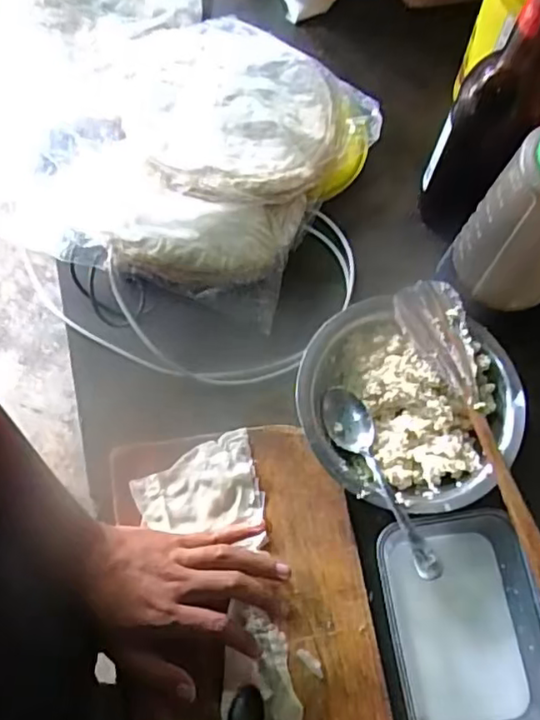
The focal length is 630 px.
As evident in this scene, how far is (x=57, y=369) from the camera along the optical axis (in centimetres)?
144.5

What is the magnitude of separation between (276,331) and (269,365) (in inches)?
1.42

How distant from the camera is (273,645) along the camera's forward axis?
479mm

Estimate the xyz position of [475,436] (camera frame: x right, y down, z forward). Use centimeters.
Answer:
(17.4, 6.5, 53.2)

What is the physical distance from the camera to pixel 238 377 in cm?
58.8

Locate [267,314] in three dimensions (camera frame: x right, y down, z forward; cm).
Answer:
(-0.2, -4.2, 60.4)

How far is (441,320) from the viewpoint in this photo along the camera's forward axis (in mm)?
542

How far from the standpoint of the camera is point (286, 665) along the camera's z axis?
1.560ft

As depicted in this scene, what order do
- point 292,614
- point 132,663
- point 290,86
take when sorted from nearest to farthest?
1. point 132,663
2. point 292,614
3. point 290,86

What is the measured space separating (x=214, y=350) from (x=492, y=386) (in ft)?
0.818

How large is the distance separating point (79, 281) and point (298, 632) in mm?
363

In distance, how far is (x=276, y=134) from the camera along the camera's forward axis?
0.633 meters

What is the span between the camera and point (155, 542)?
1.581ft

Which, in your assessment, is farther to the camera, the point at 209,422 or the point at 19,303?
the point at 19,303

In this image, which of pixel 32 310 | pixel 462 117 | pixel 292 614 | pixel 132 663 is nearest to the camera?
pixel 132 663

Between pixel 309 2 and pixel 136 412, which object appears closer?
pixel 136 412

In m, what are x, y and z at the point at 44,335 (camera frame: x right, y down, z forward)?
(-0.521, -0.055, 1.470)

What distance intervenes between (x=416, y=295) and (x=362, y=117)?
9.05 inches

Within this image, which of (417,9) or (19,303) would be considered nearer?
(417,9)

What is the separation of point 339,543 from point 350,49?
0.547m

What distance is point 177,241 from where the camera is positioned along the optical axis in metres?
0.571

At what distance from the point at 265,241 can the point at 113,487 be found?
26.1 centimetres

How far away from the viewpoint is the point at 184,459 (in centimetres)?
52.4
